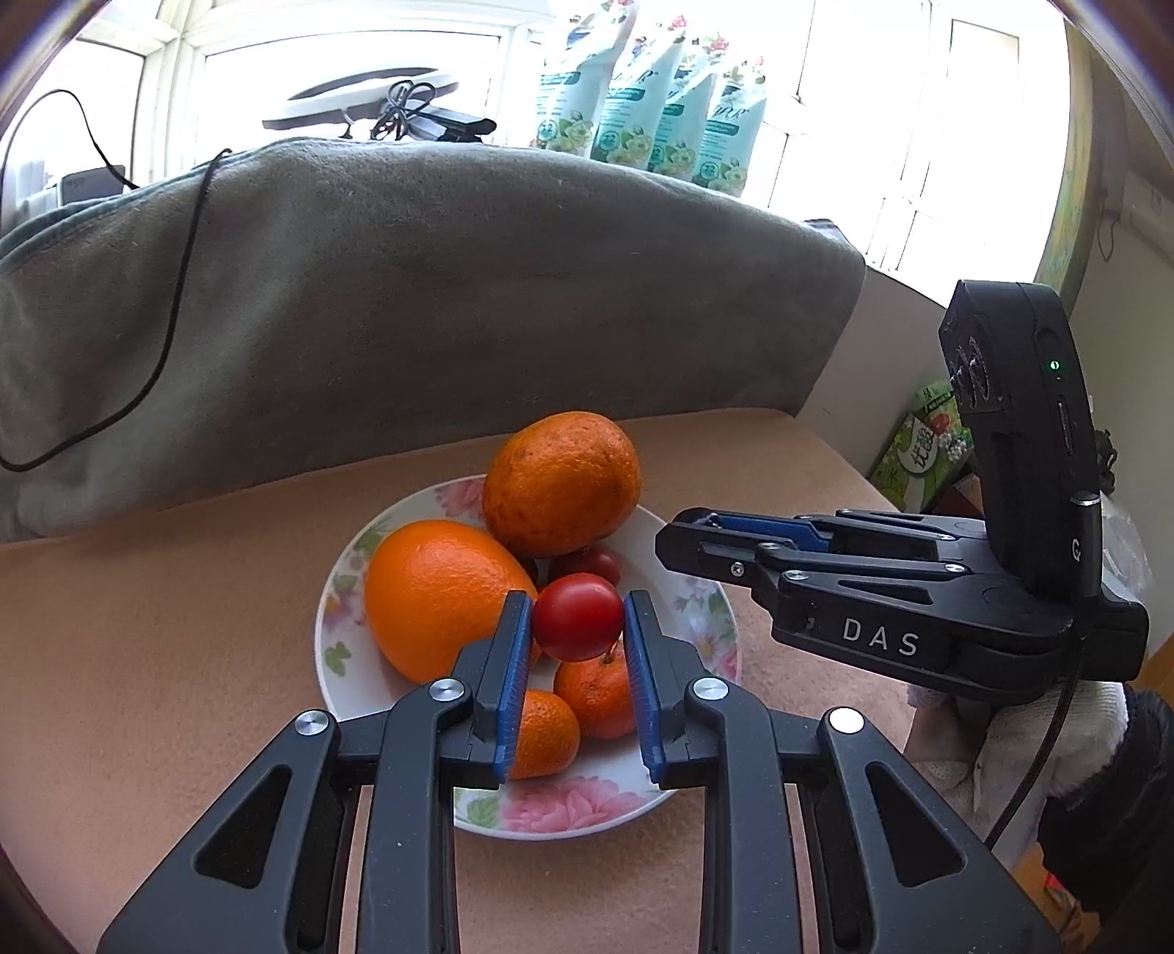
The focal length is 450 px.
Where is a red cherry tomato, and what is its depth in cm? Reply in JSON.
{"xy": [577, 621], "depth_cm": 10.8}
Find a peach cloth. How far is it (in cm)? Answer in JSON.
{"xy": [213, 607], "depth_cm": 16.6}
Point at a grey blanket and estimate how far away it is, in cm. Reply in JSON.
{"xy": [376, 299], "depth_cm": 18.2}
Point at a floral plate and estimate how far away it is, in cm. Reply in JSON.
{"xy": [605, 789], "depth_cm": 13.3}
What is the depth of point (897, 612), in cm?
8.1
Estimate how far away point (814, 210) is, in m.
1.16
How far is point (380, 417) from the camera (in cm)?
23.0
